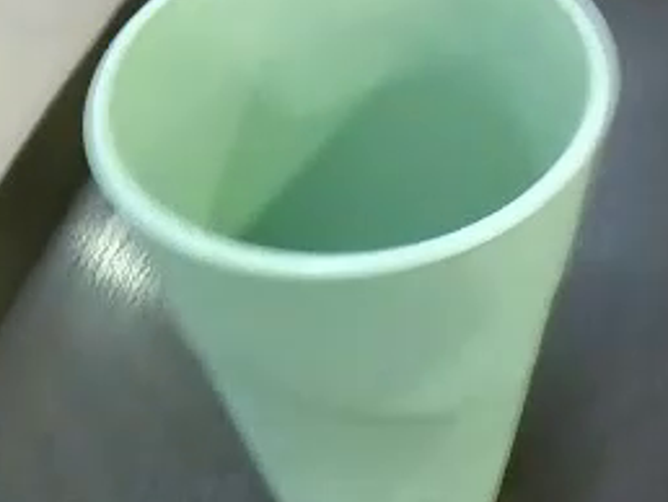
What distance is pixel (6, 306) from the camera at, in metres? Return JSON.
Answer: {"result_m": 0.334}
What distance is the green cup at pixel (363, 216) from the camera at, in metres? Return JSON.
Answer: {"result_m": 0.231}
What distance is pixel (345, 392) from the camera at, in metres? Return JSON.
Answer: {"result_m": 0.158}
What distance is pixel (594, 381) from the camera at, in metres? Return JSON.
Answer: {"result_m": 0.288}
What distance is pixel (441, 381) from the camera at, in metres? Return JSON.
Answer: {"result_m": 0.160}
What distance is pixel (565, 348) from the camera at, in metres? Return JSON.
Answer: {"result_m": 0.296}
